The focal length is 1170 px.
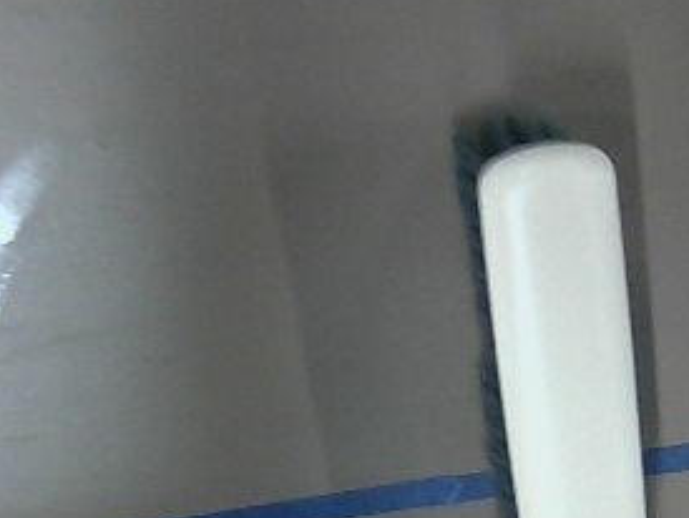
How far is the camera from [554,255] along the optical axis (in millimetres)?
317

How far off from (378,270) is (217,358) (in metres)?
0.06

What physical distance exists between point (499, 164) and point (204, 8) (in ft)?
0.33

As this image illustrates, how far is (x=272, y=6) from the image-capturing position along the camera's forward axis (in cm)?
35.3

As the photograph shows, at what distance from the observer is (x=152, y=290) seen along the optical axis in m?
0.37

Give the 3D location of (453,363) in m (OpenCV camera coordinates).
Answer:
(0.036, 0.034, 0.379)

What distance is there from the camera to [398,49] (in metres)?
0.36

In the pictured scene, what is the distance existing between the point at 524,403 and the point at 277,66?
0.12 metres

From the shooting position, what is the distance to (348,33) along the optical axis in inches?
14.02

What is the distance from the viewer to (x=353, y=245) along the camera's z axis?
0.37 metres

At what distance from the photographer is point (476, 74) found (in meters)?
0.36

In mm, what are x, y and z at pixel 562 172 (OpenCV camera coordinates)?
(59, -23, 315)

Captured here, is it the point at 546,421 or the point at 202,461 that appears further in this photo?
the point at 202,461

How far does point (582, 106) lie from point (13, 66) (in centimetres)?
17.1

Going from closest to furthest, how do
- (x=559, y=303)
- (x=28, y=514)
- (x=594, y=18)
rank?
(x=559, y=303), (x=594, y=18), (x=28, y=514)

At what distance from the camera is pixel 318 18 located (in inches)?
13.96

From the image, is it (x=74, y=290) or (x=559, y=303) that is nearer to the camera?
(x=559, y=303)

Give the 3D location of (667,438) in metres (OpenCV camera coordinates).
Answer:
(0.110, 0.061, 0.388)

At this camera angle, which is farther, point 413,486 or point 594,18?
point 413,486

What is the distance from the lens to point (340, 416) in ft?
1.25

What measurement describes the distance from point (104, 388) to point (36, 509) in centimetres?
4.7

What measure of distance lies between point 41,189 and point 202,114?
54mm

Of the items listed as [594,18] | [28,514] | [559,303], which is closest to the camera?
[559,303]
